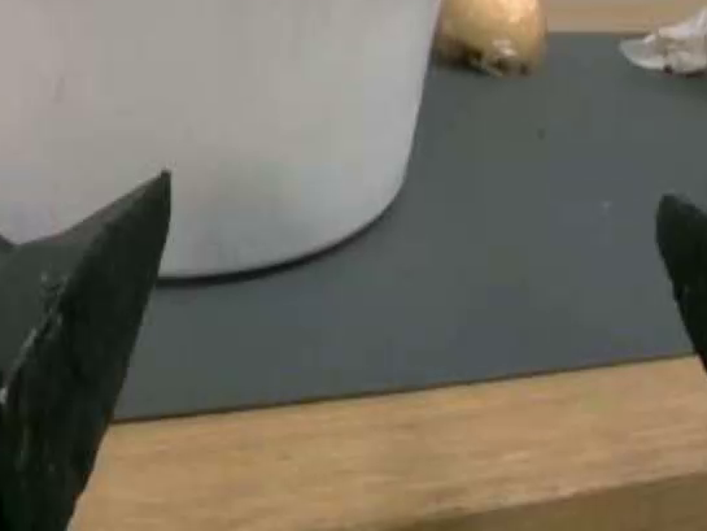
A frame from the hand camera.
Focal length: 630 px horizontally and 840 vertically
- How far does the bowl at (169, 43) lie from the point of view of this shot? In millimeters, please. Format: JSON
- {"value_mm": 188}
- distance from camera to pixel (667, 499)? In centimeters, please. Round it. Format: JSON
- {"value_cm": 17}
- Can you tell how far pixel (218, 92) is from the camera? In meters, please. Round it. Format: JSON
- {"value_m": 0.20}
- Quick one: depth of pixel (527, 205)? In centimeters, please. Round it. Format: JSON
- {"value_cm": 28}
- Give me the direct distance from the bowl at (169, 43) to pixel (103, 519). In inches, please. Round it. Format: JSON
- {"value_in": 4}
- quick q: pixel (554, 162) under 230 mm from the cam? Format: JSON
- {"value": false}
